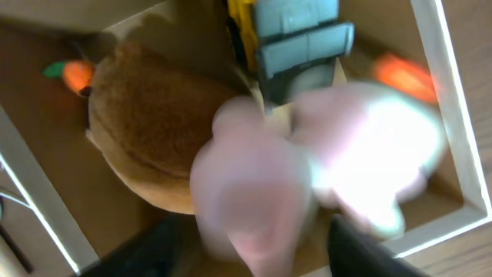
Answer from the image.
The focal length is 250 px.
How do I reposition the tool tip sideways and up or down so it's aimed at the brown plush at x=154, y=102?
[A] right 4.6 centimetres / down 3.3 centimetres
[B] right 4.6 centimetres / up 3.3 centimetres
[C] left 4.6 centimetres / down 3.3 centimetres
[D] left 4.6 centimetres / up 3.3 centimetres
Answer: D
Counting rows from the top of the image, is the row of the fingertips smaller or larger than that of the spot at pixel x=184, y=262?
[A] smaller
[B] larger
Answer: A
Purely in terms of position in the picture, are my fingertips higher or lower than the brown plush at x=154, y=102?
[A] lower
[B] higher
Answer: A
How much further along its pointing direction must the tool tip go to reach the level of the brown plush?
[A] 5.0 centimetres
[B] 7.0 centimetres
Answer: A
